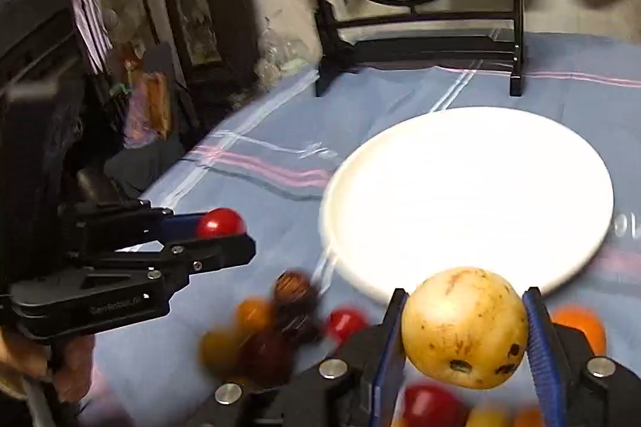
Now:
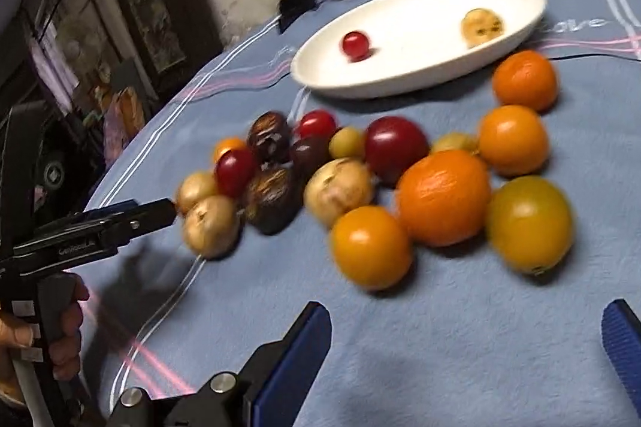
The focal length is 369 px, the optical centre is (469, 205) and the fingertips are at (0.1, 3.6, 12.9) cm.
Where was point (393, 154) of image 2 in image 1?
[429, 422]
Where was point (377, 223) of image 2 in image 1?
out of view
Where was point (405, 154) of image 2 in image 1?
[441, 421]
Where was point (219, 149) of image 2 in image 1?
[244, 318]
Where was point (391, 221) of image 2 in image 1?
out of view
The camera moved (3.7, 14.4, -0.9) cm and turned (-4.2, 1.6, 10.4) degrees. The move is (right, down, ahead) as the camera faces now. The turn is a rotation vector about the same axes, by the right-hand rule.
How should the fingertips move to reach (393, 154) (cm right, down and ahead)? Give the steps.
In image 1: (429, 422)
Lens distortion: too large to triangulate
Depth by eye ≈ 19.3 cm
Right of the camera = (x - centre x) · depth / focal length = (393 - 469) · 19.3 / 369 = -4.0 cm
Down from the camera = (y - centre y) · depth / focal length = (154 - 205) · 19.3 / 369 = -2.7 cm
Offset = (right, down, depth) - fingertips = (-4.0, -2.7, 19.3) - (0.1, 3.6, 12.9) = (-4.1, -6.3, 6.4) cm
Between the fingers? no
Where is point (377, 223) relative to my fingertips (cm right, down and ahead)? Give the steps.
In image 1: out of view, so can't triangulate
Depth by eye ≈ 15.4 cm
Right of the camera = (x - centre x) · depth / focal length = (377 - 469) · 15.4 / 369 = -3.8 cm
Down from the camera = (y - centre y) · depth / focal length = (223 - 205) · 15.4 / 369 = 0.8 cm
Offset = (right, down, depth) - fingertips = (-3.8, 0.8, 15.4) - (0.1, 3.6, 12.9) = (-3.9, -2.8, 2.5) cm
Between the fingers? no
